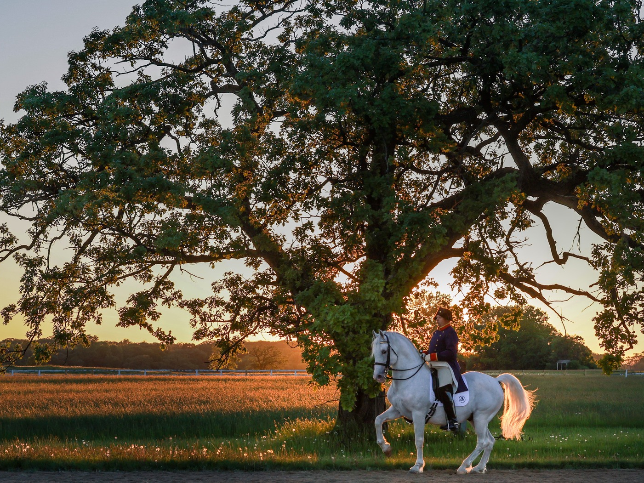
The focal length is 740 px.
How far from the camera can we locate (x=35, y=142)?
19.4 m

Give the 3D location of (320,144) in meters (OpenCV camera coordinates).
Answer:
(-0.03, -2.50, 19.14)

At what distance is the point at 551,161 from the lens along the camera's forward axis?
73.4ft

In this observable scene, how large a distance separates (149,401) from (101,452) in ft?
59.3

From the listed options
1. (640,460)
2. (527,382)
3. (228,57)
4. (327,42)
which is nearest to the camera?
(640,460)

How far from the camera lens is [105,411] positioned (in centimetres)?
2835

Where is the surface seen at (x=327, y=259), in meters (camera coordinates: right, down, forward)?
(0.15, 0.47, 19.44)

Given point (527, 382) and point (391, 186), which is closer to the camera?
point (391, 186)

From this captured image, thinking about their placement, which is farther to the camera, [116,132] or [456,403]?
[116,132]

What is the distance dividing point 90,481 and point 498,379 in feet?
24.7

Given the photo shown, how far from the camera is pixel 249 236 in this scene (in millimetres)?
19848

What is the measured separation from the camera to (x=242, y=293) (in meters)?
22.0

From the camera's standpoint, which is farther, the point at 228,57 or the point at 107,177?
the point at 228,57

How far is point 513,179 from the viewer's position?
1628cm

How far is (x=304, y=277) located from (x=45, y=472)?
765 cm

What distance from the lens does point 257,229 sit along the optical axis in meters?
19.5

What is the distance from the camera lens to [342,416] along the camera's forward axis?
19.5 m

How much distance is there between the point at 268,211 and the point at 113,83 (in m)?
5.81

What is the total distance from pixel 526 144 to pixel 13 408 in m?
21.2

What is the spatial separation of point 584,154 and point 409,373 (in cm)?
879

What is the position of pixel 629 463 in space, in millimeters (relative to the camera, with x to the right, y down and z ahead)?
(6385, 4619, 14871)

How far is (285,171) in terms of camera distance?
58.1 feet

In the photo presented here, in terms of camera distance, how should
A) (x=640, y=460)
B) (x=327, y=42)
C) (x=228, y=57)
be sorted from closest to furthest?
(x=640, y=460)
(x=327, y=42)
(x=228, y=57)
